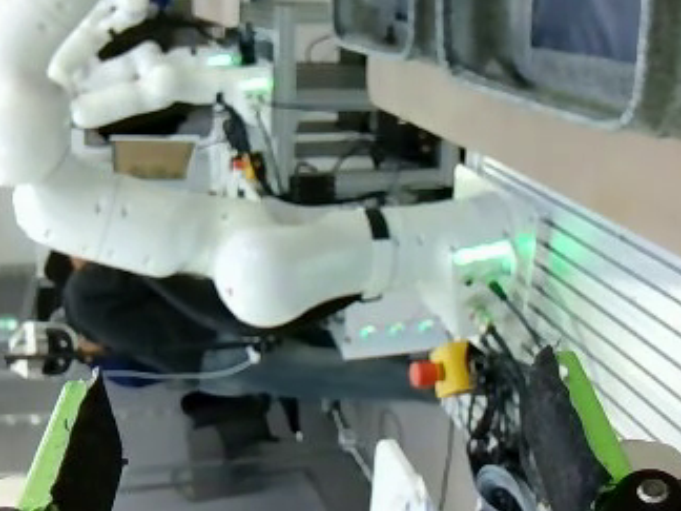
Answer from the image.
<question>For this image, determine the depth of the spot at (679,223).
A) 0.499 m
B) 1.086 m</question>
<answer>A</answer>
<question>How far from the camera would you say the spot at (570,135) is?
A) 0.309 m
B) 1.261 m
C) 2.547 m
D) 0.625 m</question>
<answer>D</answer>
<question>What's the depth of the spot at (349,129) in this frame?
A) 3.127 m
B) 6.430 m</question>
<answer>A</answer>
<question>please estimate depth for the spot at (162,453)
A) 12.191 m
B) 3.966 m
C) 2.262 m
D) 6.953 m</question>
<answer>B</answer>
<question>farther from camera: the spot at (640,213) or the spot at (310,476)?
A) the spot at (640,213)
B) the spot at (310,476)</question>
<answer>B</answer>
